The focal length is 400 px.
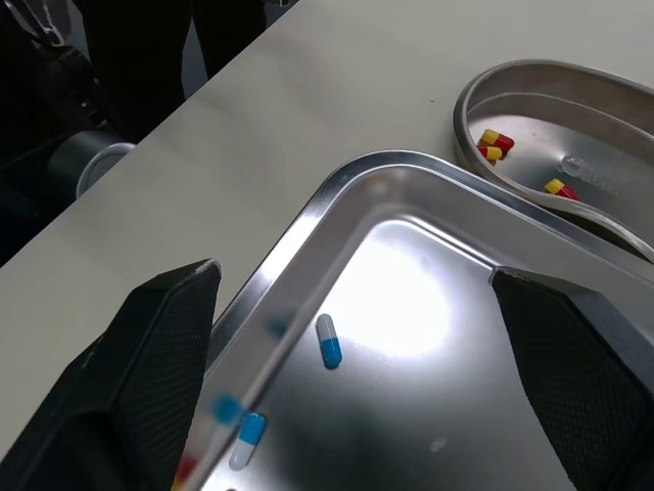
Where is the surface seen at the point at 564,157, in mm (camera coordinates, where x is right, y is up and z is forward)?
(145, 55, 235)

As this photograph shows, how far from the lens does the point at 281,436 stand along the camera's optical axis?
16.1cm

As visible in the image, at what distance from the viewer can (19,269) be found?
0.618 feet

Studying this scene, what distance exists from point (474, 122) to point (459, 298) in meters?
0.108

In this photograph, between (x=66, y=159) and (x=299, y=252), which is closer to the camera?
(x=299, y=252)

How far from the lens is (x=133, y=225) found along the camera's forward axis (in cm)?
20.2

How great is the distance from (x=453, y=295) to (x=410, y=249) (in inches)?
1.20

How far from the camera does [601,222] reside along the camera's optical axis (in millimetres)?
185

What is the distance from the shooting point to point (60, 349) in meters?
0.174

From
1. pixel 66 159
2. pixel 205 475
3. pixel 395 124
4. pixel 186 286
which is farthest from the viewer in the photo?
pixel 66 159

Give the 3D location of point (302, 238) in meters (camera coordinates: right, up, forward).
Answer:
(-0.009, 0.004, 0.173)

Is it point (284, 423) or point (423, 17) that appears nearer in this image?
point (284, 423)

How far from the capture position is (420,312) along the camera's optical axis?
18.7cm

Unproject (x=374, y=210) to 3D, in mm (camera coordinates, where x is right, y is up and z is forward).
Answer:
(26, 19, 200)

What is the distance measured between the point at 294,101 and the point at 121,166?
0.106 meters

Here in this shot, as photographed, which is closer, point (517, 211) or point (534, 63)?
point (517, 211)

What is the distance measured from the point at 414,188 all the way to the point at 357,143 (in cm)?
4.8

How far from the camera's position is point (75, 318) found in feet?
0.592

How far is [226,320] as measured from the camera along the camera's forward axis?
0.154 metres

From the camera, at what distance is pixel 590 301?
0.071 meters

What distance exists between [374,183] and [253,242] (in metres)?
0.067

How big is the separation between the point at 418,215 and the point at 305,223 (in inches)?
2.57

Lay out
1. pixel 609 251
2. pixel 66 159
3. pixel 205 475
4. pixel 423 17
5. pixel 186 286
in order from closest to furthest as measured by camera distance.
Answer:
pixel 186 286 → pixel 205 475 → pixel 609 251 → pixel 423 17 → pixel 66 159
